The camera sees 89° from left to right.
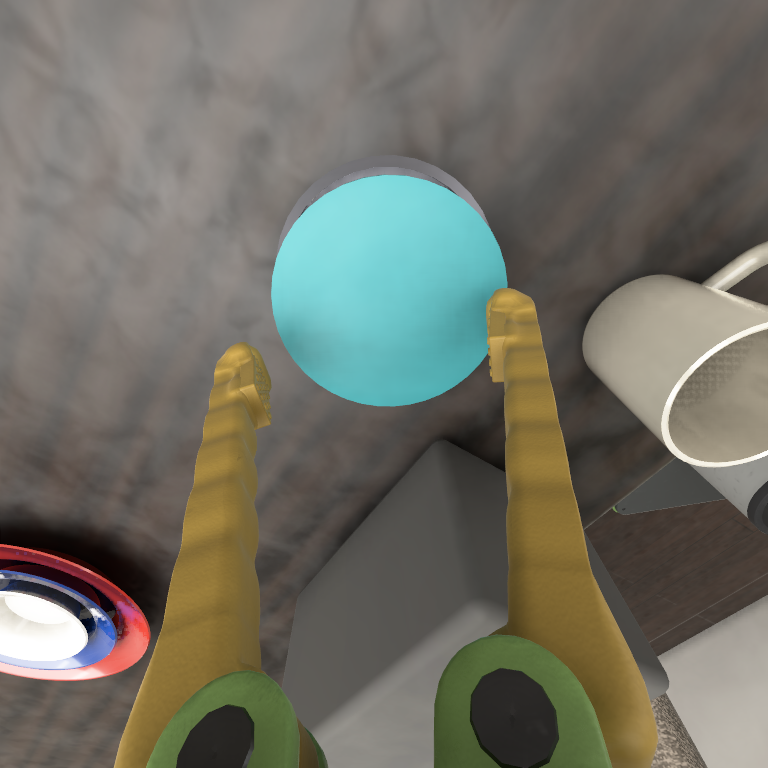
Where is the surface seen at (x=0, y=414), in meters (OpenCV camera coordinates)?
(-0.260, 0.021, 0.265)

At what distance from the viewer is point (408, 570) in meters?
0.228

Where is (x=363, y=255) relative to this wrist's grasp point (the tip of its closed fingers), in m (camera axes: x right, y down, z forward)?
(-0.005, -0.037, -0.003)

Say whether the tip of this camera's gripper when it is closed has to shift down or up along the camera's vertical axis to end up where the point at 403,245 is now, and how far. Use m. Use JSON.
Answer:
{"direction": "up", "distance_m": 0.041}

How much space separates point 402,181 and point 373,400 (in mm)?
104

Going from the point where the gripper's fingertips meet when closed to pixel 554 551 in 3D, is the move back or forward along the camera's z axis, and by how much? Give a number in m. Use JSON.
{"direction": "back", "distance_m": 0.110}

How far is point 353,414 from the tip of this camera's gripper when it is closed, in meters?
0.109

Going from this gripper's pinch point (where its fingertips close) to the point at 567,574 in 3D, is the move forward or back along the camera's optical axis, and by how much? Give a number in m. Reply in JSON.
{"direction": "back", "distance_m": 0.114}

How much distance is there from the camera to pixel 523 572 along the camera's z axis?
60 millimetres

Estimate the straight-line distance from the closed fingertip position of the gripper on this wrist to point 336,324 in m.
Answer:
0.023

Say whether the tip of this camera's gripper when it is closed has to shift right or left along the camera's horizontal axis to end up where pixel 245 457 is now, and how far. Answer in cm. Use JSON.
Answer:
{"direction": "left", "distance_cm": 3.4}

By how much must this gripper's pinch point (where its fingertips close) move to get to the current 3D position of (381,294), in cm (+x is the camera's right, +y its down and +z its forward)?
(0.3, -2.2, 0.5)

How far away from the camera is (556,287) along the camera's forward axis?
0.232 metres

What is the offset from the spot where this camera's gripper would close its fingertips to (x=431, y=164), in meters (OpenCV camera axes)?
(0.029, -0.093, 0.027)

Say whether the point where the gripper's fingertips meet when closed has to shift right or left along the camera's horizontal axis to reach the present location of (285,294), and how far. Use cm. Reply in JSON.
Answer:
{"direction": "left", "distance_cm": 4.0}

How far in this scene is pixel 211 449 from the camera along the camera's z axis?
4.26 inches

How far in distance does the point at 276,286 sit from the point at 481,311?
9.5cm

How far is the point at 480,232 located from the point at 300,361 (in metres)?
0.103

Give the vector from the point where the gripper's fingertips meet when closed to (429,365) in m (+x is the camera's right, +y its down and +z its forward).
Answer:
(0.027, 0.009, 0.024)

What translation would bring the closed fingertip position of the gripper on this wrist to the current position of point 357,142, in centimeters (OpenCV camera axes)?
(-0.9, -10.1, 2.2)
